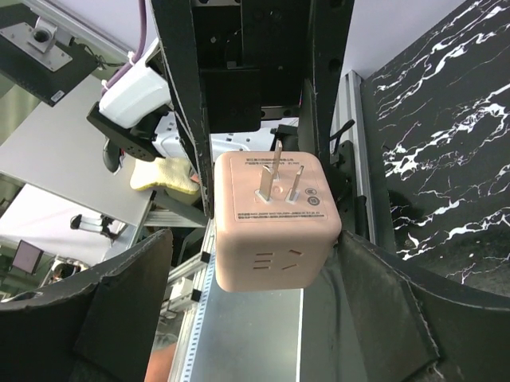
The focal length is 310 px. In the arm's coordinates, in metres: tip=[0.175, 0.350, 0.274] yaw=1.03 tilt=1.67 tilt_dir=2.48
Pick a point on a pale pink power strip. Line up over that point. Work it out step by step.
Pale pink power strip: at (279, 224)
Spot straight below the gripper: (501, 367)
Error right in the image ≈ 0.019 m, ignoring height (the point only appears left of the landing spot because of the viewpoint)
Error up in the image ≈ -0.008 m, ignoring height (the point only appears above the landing spot because of the viewpoint)
Image right, in the arm's axes = (cos(yaw), sin(yaw)) = (cos(1.03), sin(1.03)) = (0.515, 0.857)
Image up, in the arm's axes = (-sin(yaw), cos(yaw)) = (-0.857, 0.515)
Move = error right × image right + error up × image up = 0.019 × (0.515, 0.857) + (-0.008) × (-0.857, 0.515) = (0.017, 0.012) m
Goal = tip + move = (0.175, 0.350) + (0.017, 0.012) = (0.192, 0.362) m
Length of the move = √(0.017² + 0.012²) = 0.021 m
Lined up before the move (within 0.02 m)? 0.021 ≥ 0.02, so no
